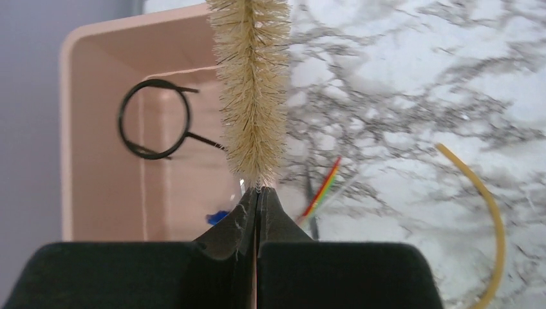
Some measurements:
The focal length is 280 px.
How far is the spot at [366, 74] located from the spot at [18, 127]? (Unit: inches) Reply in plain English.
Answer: The direct distance between the spot at [366, 74] and the spot at [18, 127] works out to 16.7 inches.
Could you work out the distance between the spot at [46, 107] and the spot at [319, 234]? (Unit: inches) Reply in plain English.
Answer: The straight-line distance between the spot at [46, 107] and the spot at [319, 234] is 15.1 inches.
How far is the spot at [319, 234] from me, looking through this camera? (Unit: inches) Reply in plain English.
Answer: Measured from the camera, the spot at [319, 234] is 14.5 inches away.
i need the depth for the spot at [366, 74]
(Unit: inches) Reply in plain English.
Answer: In camera coordinates, the spot at [366, 74] has a depth of 14.5 inches.
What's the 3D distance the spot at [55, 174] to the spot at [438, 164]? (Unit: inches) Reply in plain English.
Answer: The distance of the spot at [55, 174] from the spot at [438, 164] is about 19.4 inches.
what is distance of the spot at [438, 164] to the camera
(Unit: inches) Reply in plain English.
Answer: The camera is separated from the spot at [438, 164] by 13.6 inches.
